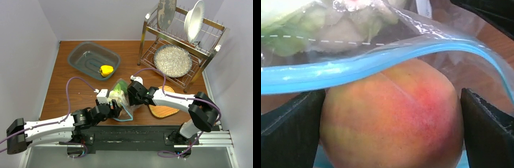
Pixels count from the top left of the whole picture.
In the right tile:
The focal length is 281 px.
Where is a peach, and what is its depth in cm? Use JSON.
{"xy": [390, 126], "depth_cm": 11.1}
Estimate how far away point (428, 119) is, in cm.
11.5
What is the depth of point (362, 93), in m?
0.119
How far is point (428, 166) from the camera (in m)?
0.112
